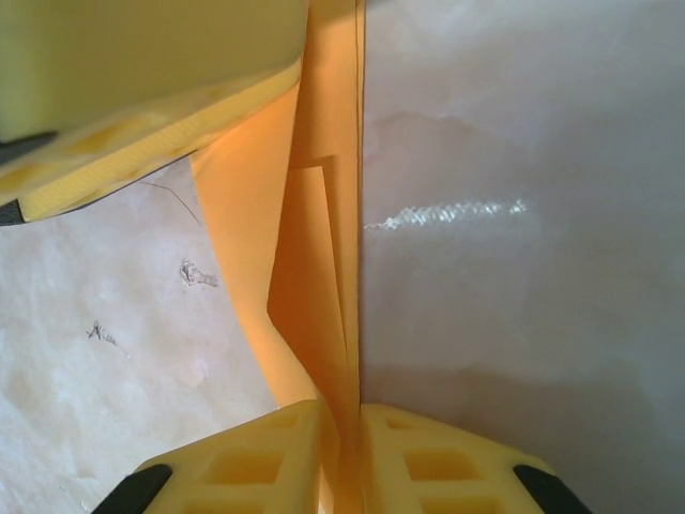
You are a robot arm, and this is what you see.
In terms of distance to the camera, between the spot at (x=361, y=362) and the spot at (x=666, y=301) the larger belongs to the spot at (x=361, y=362).
Between the spot at (x=194, y=347) and the spot at (x=267, y=453), the object deeper in the scene is the spot at (x=194, y=347).
The distance between the camera and the spot at (x=447, y=492) comes out to 5.7 cm.
Seen from the camera, the spot at (x=486, y=48) lies at a depth of 6.7 cm.
The spot at (x=550, y=218) lies at roughly 6.6 cm from the camera.
The distance separating the spot at (x=447, y=492) and the spot at (x=550, y=218) is roughly 4.3 cm.
